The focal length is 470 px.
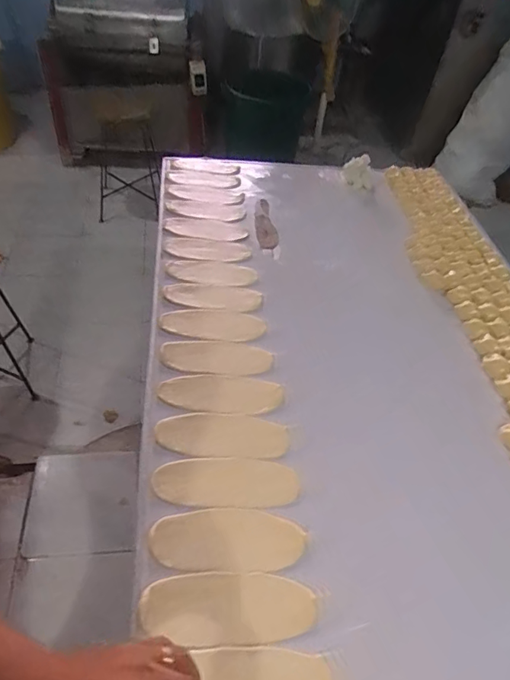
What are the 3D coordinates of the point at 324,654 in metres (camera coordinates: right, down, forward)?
(0.076, 0.344, 0.525)

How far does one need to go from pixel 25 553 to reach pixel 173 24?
237.2cm

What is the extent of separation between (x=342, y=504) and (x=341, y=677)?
0.20 meters

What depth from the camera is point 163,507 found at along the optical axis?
23.66 inches

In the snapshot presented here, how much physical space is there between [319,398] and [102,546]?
0.88m

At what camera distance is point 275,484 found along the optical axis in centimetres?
65.0

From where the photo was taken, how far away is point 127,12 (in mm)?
2283

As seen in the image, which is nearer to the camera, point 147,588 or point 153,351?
point 147,588

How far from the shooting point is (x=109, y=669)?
389 millimetres

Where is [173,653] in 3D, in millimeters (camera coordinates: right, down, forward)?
(-72, 278, 420)

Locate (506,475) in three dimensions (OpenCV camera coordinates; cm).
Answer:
(37.2, 19.9, 71.4)

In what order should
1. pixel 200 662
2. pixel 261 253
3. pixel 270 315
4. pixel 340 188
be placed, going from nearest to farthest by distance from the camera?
pixel 200 662 < pixel 270 315 < pixel 261 253 < pixel 340 188

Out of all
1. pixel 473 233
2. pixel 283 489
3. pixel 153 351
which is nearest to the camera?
pixel 283 489

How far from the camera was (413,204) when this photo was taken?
117.6 cm

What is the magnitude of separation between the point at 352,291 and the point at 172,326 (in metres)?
0.35

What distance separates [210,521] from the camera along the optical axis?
603 mm

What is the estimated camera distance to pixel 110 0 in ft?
7.16

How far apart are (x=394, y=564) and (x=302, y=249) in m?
0.63

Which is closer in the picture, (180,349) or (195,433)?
(195,433)

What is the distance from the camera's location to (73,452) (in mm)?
1493

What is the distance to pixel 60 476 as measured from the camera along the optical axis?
4.646ft

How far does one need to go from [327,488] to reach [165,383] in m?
0.29

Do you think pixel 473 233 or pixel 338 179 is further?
pixel 338 179
